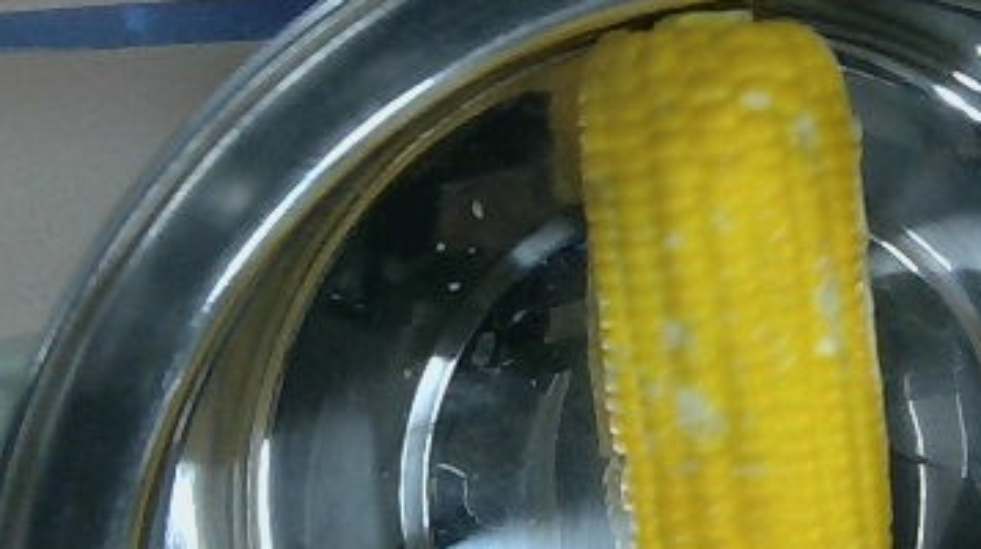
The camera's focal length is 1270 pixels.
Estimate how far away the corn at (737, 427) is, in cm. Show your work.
Physical size ≈ 5.0 cm
Edge pixels: (610, 440), (880, 414)
Size in the image = sqrt((880 - 610)^2 + (440 - 414)^2) = 271 px
Depth = focal length * physical size / size in the image = 1270 * 5.0 / 271 = 23.4 cm
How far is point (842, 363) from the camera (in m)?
0.227
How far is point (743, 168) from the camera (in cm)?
21.6
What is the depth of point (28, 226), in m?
0.310
